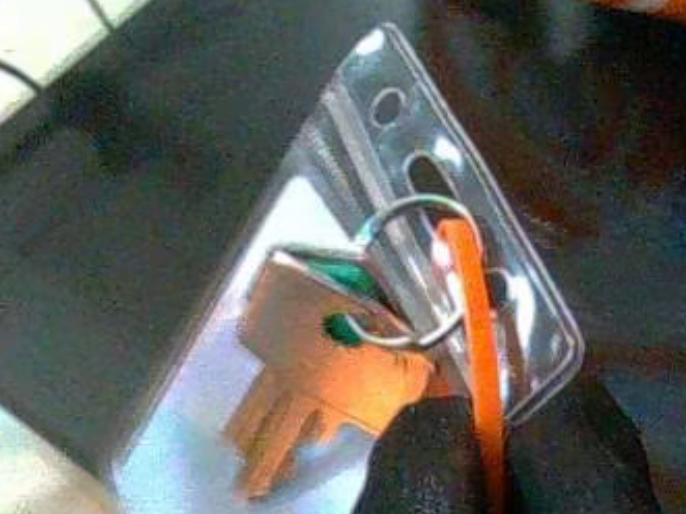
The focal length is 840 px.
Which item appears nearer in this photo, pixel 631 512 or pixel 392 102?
pixel 631 512

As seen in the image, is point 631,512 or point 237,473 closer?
point 631,512

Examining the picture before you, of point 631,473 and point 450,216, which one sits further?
point 450,216

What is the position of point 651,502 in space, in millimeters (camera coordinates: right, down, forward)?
(27, 21, 69)

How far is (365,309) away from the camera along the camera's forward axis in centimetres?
11.9

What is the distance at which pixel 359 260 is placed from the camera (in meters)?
0.121

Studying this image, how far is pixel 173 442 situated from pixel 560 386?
0.082 metres

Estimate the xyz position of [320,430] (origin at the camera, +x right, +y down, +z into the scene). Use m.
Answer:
(-0.004, 0.027, 0.129)

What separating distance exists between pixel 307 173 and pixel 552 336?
0.051 meters

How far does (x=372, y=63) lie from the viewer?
5.01 inches

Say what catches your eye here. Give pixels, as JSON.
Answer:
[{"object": "clear plastic card holder", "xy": [376, 204]}]

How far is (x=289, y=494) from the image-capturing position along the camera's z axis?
13.2 centimetres

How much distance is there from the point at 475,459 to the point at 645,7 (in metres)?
0.227

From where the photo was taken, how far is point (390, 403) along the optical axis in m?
0.119

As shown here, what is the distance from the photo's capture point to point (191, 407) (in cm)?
14.5

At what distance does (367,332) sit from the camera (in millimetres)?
119

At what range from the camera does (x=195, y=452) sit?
0.472ft
